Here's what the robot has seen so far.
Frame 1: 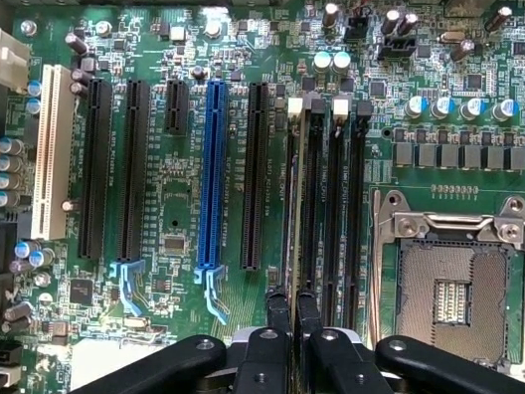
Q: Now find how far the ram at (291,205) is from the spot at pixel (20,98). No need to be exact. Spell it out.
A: Fifteen centimetres
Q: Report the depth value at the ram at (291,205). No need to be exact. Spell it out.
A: Nineteen centimetres
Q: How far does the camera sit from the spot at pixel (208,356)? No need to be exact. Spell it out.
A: Ten centimetres
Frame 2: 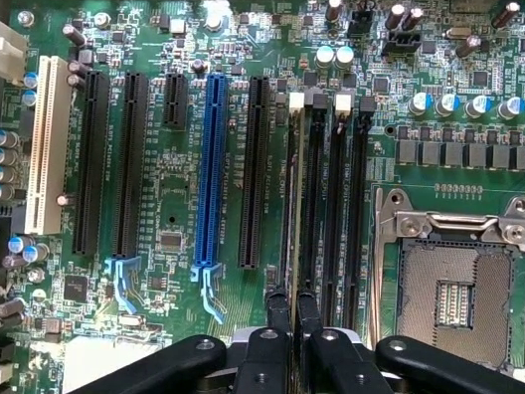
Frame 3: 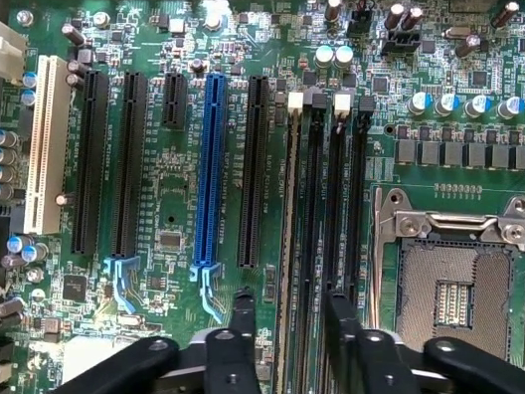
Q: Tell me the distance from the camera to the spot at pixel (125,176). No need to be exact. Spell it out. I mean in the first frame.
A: Nineteen centimetres
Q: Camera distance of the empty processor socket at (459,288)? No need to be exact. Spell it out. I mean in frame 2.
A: Eighteen centimetres
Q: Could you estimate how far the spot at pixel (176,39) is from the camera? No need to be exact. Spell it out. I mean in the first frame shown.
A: Twenty centimetres
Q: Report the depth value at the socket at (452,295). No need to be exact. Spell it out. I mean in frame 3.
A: Eighteen centimetres
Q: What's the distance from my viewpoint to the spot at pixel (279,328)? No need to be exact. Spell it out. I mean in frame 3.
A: Eighteen centimetres
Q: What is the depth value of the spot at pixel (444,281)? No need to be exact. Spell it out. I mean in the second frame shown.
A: Eighteen centimetres
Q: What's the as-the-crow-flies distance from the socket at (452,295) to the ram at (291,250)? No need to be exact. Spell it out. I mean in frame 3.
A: Eight centimetres
